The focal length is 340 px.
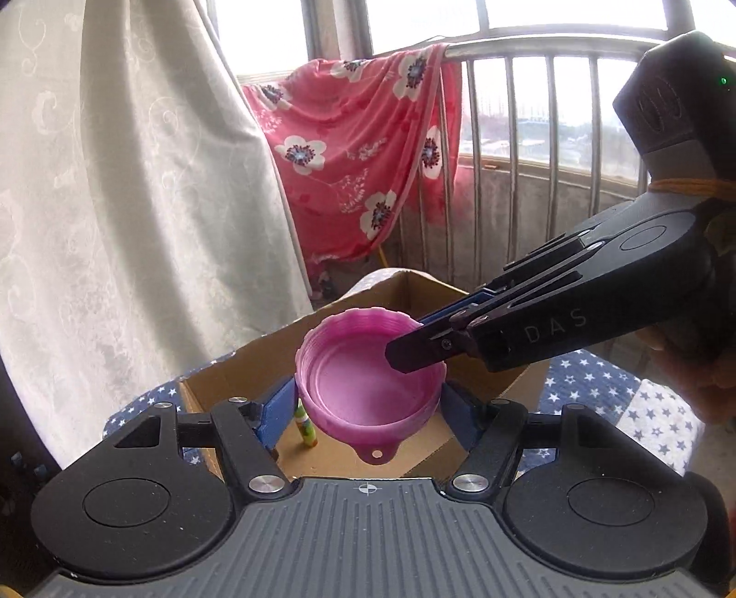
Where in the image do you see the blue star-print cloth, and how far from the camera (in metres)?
(598, 391), 0.299 metres

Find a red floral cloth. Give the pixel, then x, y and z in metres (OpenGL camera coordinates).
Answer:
[359, 152], at (-0.044, 0.582, -1.247)

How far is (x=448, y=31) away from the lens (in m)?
1.09

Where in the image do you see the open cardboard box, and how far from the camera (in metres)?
[258, 354], 0.342 metres

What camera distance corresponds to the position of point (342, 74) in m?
1.27

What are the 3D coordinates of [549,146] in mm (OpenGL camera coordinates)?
(533, 469, -858)

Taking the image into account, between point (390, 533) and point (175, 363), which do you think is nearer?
point (390, 533)

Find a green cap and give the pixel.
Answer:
(301, 411)

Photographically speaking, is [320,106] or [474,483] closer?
[474,483]

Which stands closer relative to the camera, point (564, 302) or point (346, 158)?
point (564, 302)

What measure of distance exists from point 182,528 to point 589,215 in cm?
110.1

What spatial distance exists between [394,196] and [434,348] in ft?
4.03

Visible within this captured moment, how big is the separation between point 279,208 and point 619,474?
1.14m

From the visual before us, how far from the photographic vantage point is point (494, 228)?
3.873ft

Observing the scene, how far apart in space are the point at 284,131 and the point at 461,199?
0.81m

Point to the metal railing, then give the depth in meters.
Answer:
(513, 138), 0.929 meters

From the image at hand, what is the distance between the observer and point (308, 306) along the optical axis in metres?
1.30

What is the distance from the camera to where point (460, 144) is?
3.763ft

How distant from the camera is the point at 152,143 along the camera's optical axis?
69.3cm

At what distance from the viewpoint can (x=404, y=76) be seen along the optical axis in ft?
3.45

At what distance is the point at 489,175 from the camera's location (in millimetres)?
1095

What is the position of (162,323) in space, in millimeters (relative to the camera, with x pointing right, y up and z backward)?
(-557, -53, -805)
